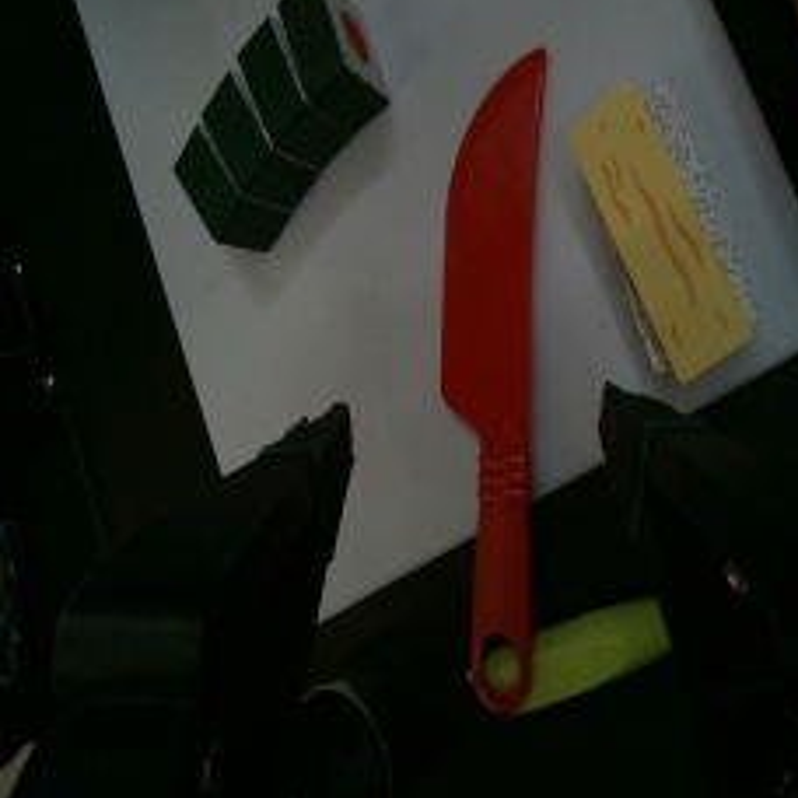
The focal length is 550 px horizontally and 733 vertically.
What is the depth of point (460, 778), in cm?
23.3
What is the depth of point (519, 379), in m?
0.215
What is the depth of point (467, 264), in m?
0.222
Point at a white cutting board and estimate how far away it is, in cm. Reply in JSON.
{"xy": [386, 400], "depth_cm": 24.0}
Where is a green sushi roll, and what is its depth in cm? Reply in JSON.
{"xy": [278, 127], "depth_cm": 21.7}
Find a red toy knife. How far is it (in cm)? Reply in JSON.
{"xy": [488, 348], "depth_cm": 21.9}
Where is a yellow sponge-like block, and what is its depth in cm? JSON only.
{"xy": [666, 225], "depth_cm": 17.0}
